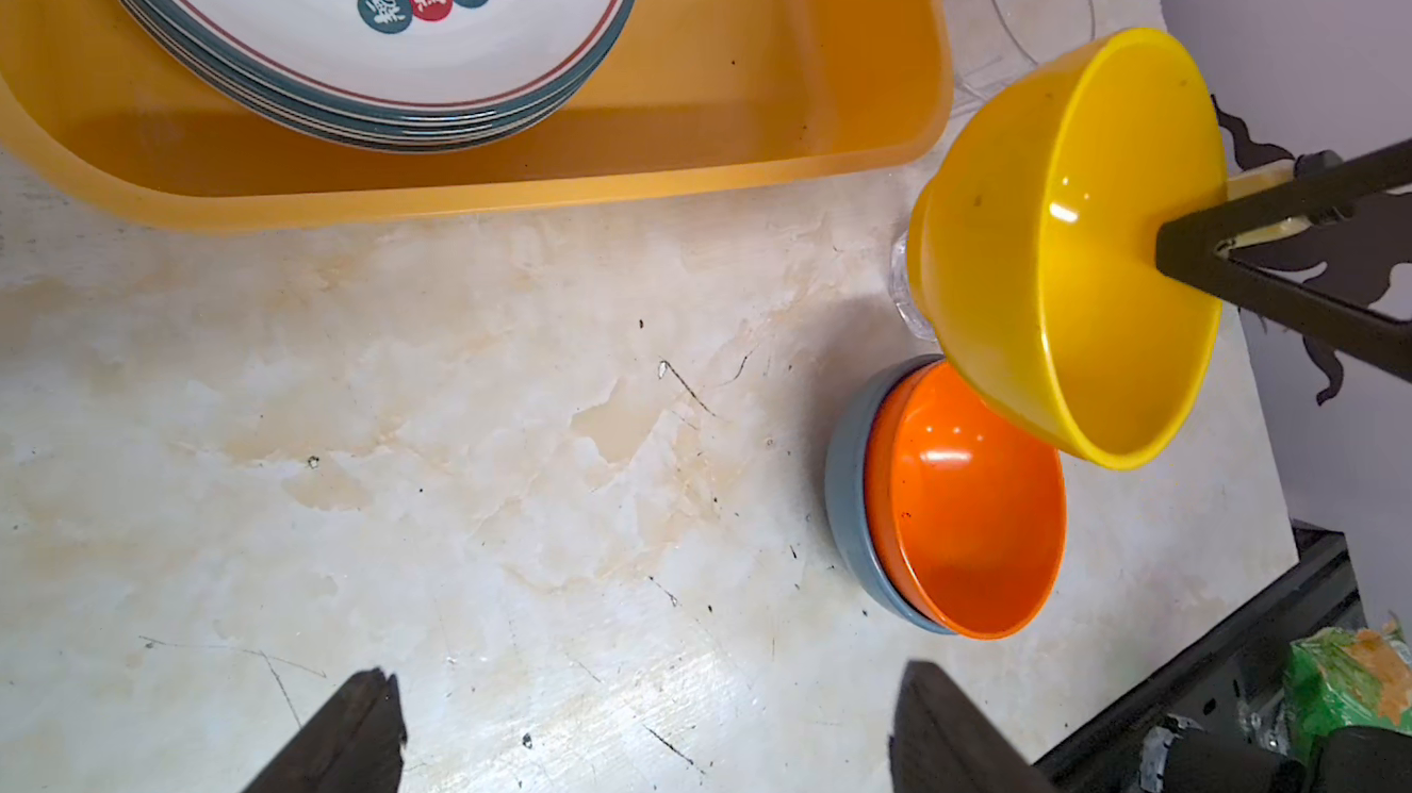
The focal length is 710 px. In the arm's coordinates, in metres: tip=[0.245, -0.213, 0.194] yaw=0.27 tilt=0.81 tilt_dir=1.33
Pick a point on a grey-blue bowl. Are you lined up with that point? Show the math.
Grey-blue bowl: pixel (844, 492)
Spot straight below the gripper: (396, 566)
Offset right in the picture ~ 0.181 m
Offset up in the picture ~ 0.020 m
Picture right, in the arm's axes = (cos(yaw), sin(yaw)) = (cos(0.27), sin(0.27)) = (0.964, 0.267)
Picture up, in the arm's axes = (-sin(yaw), cos(yaw)) = (-0.267, 0.964)
Move = offset right * picture right + offset up * picture up = 0.181 * (0.964, 0.267) + 0.020 * (-0.267, 0.964) = (0.169, 0.068) m
Goal = tip + move = (0.245, -0.213) + (0.169, 0.068) = (0.414, -0.145) m
Distance to move = sqrt(0.169**2 + 0.068**2) = 0.182 m
Lined up (within 0.02 m)? 0.182 >= 0.02, so no
